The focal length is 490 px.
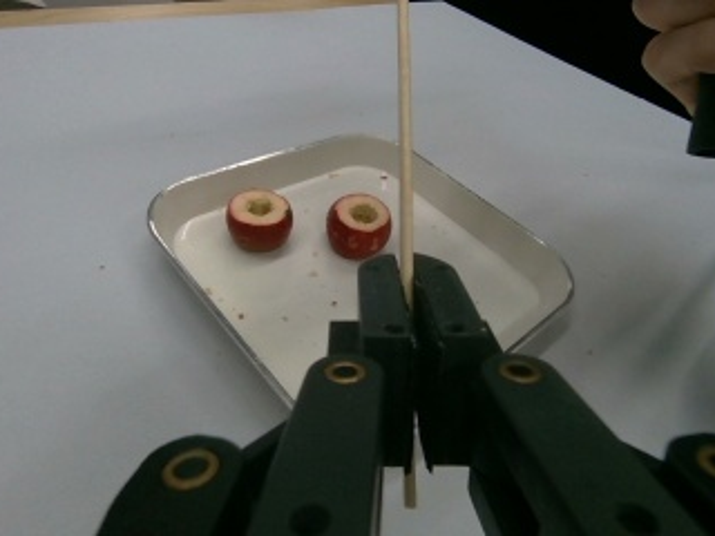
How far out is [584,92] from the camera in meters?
0.456

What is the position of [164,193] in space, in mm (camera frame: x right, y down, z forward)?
(-84, -33, 210)

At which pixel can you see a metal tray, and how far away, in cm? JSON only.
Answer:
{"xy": [548, 289], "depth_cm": 22.7}

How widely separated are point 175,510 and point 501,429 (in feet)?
0.132

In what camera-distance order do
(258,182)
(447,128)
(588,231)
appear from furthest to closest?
1. (447,128)
2. (588,231)
3. (258,182)

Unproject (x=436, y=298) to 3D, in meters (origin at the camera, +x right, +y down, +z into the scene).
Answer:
(0.014, 0.005, 0.088)

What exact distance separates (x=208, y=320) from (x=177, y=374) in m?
0.026

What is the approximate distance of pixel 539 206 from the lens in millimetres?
295

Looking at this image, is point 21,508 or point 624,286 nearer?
point 21,508

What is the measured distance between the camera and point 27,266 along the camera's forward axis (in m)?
0.192

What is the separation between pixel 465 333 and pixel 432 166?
7.98 inches

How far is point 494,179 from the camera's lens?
12.18 inches

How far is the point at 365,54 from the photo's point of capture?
16.80 inches

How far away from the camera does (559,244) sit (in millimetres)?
270

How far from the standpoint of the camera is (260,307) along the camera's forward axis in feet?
0.641

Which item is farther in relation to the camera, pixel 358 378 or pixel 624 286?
pixel 624 286

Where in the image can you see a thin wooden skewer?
(405, 135)

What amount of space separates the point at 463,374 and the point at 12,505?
0.135 metres

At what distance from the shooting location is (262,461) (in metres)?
0.064
